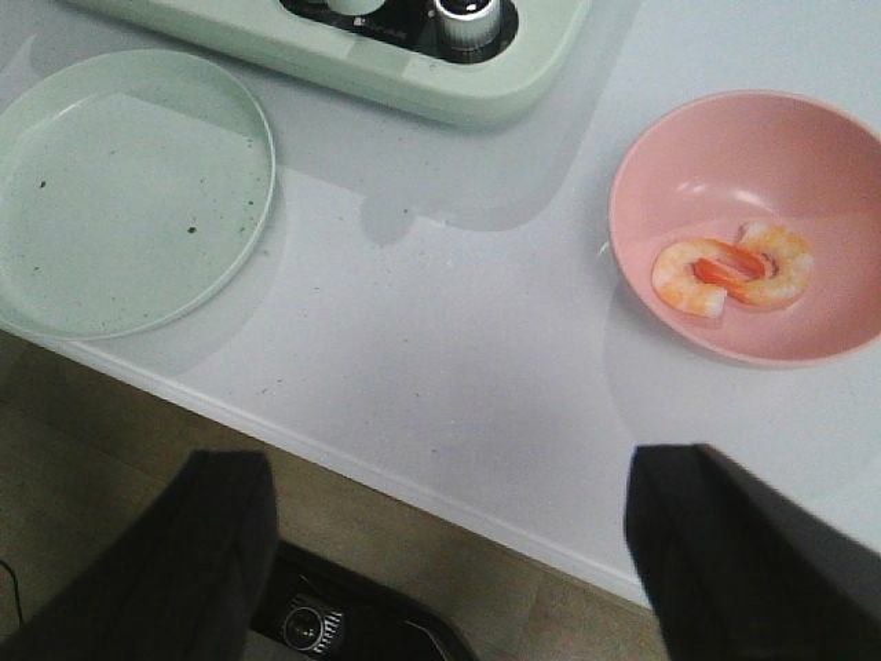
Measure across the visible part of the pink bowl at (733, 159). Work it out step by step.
Physical size ~ 12.8 cm
Opposite edges: (745, 91), (745, 360)
Size in the image = 360 - 91 = 269 px
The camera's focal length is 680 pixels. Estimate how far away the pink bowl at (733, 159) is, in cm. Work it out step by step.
Distance from the camera = focal length * physical size / size in the image = 680 * 12.8 / 269 = 32.4 cm
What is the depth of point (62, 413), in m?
1.234
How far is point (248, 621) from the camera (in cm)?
9.7
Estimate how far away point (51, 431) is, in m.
1.226
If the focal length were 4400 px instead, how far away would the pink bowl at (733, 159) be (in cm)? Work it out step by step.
Distance from the camera = focal length * physical size / size in the image = 4400 * 12.8 / 269 = 209.4 cm
